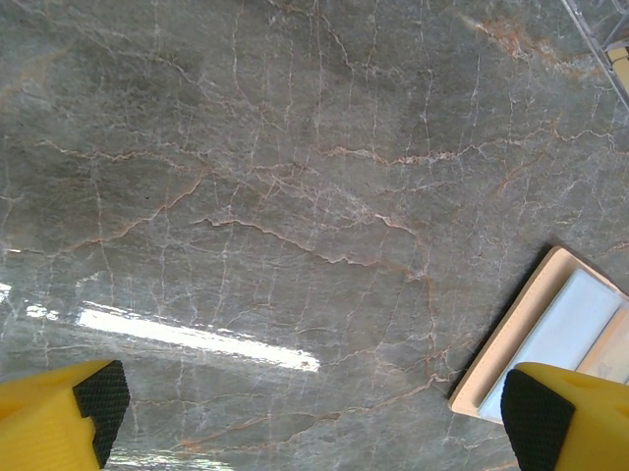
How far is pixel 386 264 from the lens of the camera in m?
0.17

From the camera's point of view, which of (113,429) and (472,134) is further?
(472,134)

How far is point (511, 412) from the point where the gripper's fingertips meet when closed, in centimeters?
4.8

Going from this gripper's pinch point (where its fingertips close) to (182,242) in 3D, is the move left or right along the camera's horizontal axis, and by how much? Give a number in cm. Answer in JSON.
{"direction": "left", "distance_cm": 4.4}

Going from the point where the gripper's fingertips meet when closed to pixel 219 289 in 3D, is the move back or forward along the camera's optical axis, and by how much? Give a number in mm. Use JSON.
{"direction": "forward", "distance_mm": 48}

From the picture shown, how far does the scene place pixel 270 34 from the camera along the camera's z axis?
11.9 cm

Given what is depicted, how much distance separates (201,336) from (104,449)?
2.40 inches

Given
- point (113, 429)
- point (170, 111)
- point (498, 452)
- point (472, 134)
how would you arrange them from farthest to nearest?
point (498, 452) > point (472, 134) > point (170, 111) > point (113, 429)

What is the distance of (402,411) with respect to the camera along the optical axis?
0.20m

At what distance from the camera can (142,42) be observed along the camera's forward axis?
0.353 feet

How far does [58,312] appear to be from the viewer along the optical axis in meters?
0.12

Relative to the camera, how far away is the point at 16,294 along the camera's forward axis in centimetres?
11.8

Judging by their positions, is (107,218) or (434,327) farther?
(434,327)

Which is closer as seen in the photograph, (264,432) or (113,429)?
(113,429)

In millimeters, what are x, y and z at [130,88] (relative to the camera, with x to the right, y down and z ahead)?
(-52, -43, 110)

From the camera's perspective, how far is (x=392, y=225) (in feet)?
0.53

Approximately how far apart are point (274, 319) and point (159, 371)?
0.05 meters

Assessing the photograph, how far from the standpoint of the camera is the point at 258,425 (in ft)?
0.56

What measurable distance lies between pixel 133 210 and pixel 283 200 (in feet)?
0.16

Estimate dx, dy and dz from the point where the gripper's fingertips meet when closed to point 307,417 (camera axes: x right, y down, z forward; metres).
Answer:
(-0.002, 0.050, 0.087)

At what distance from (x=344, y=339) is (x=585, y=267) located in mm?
142

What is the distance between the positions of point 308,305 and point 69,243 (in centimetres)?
8.8

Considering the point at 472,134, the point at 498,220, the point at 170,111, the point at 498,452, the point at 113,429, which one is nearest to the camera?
the point at 113,429

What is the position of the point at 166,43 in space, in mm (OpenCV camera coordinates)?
(-41, -55, 110)

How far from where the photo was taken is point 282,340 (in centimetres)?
16.0

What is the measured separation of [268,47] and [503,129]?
0.11 metres

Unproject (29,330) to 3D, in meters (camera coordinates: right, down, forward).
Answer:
(-0.090, 0.030, 0.123)
